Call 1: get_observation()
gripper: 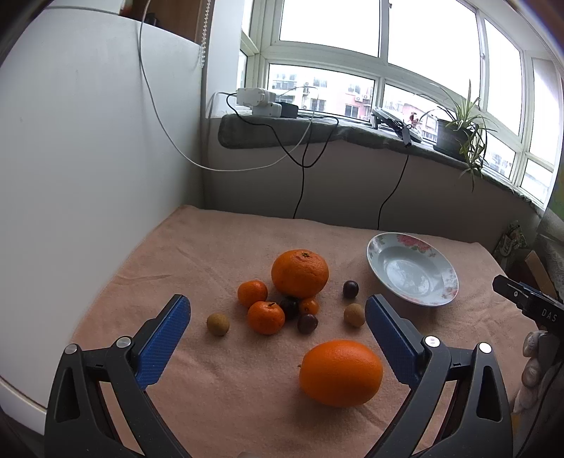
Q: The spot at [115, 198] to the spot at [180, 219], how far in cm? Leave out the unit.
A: 16.9
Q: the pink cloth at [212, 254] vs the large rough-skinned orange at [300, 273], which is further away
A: pink cloth
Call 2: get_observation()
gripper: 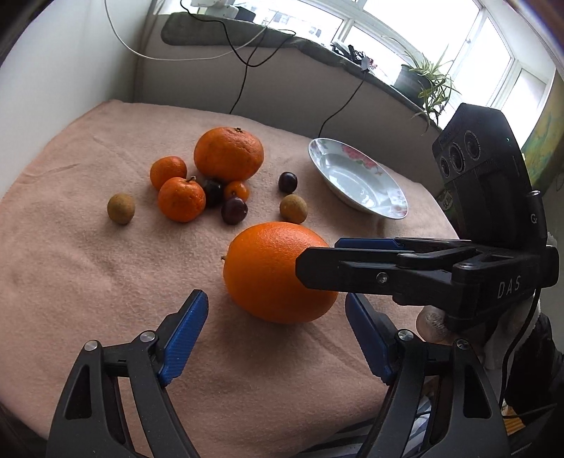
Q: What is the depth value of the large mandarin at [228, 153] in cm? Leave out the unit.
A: 18.6
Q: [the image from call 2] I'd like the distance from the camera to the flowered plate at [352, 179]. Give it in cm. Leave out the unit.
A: 33.1
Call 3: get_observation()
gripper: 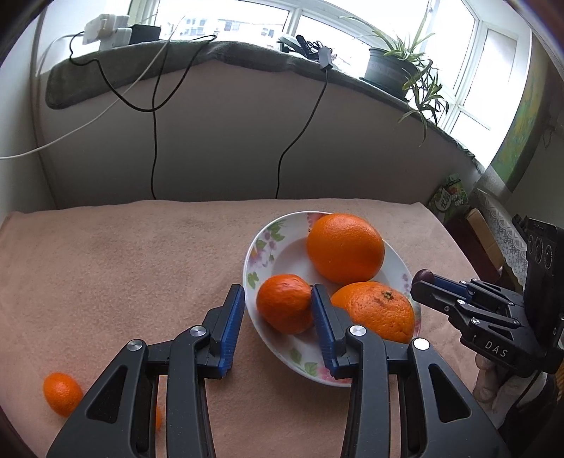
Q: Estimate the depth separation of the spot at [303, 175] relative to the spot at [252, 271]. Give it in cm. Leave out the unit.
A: 27.6
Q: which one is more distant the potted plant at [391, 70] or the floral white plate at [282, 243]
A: potted plant
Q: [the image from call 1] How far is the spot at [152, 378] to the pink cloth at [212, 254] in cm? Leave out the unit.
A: 28.2
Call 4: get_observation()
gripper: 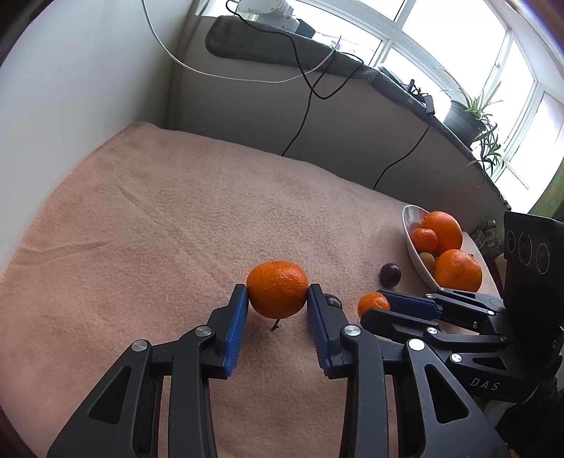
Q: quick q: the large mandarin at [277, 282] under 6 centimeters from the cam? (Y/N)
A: N.
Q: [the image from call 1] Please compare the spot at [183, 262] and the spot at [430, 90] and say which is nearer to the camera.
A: spot at [183, 262]
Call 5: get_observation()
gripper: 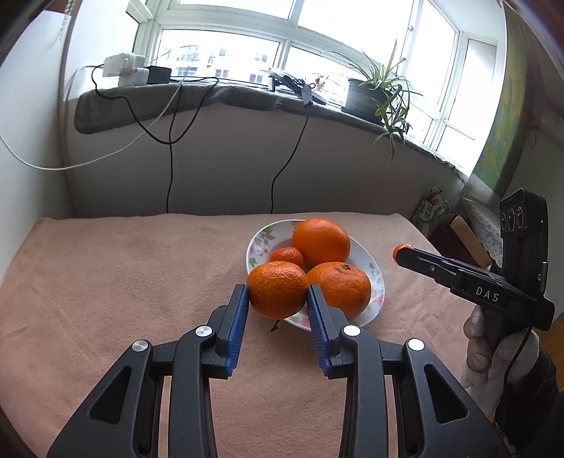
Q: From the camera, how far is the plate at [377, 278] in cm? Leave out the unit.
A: 26.4
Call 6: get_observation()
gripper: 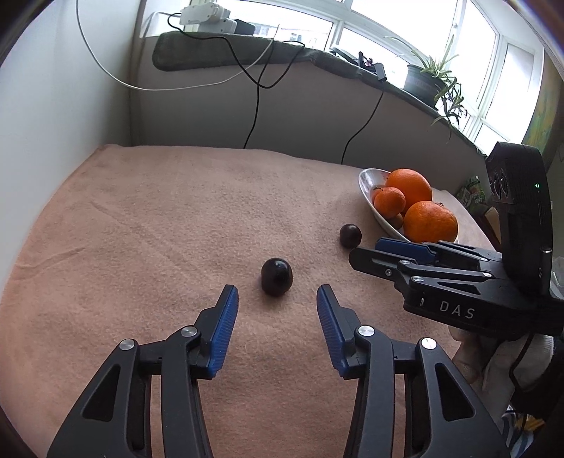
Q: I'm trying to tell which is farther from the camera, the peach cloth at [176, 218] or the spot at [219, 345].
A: peach cloth at [176, 218]
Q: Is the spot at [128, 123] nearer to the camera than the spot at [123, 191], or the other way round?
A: spot at [123, 191]
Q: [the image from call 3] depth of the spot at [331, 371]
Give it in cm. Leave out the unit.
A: 6.7
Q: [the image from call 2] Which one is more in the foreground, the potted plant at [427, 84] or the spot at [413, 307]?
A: spot at [413, 307]
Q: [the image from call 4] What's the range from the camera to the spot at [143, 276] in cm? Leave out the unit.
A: 12.5
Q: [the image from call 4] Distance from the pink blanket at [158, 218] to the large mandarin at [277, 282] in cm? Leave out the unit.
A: 11.4
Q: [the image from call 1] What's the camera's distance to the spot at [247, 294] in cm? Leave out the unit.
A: 24.8
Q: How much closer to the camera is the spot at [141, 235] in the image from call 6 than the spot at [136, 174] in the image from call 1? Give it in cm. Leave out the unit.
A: 12.3
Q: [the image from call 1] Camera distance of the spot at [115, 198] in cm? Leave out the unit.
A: 24.6
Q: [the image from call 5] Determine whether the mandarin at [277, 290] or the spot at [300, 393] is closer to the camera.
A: mandarin at [277, 290]
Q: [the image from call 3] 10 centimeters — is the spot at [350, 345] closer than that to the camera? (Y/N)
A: Y.
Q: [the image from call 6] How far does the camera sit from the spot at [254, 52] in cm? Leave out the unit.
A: 29.9
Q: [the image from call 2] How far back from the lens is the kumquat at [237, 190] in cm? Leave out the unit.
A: 19.7
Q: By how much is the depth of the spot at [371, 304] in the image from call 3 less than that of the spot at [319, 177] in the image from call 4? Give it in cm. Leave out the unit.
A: 16.3
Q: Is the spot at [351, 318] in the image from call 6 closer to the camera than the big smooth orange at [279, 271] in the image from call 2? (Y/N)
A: Y.
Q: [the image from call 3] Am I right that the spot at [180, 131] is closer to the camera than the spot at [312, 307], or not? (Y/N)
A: N.
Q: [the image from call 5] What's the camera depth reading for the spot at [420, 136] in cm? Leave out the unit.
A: 157.6
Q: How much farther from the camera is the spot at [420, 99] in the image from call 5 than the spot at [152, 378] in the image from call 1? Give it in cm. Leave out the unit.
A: 123.7
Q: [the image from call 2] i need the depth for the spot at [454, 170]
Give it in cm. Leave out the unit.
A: 11.3
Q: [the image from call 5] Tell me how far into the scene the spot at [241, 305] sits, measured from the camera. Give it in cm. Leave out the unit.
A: 10.1
